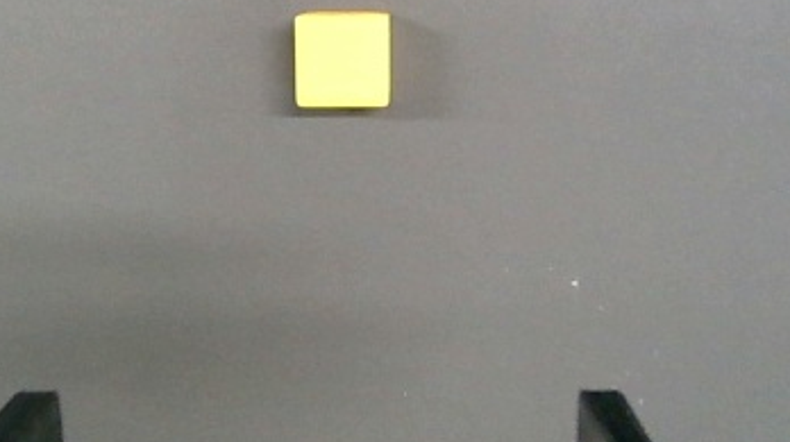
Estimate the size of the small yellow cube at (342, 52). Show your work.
True span ≈ 5.1 cm
Edge pixels: (342, 12), (342, 107)
Span in pixels = 107 - 12 = 95 px
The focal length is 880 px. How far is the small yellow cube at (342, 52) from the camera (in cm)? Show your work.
Distance from the camera = focal length * true span / span in pixels = 880 * 5.1 / 95 = 47.2 cm
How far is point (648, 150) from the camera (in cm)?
51.8
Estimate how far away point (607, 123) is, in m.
0.52
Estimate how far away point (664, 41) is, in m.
0.51
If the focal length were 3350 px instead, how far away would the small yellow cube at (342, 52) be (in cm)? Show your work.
Distance from the camera = focal length * true span / span in pixels = 3350 * 5.1 / 95 = 179.8 cm
